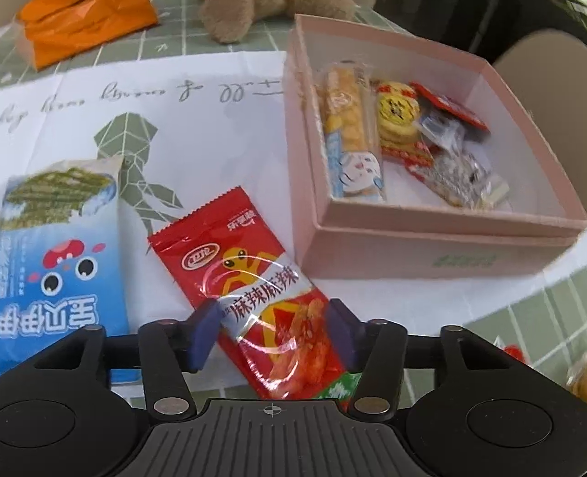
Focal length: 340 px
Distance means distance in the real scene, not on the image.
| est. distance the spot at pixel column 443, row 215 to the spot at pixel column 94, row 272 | 173 mm. |
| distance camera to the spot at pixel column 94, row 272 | 154 mm. |
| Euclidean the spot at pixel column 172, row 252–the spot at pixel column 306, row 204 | 75 mm. |
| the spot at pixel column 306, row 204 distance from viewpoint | 171 mm. |
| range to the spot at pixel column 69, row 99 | 236 mm. |
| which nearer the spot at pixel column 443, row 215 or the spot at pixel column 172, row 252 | The spot at pixel column 443, row 215. |
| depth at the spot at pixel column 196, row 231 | 181 mm. |
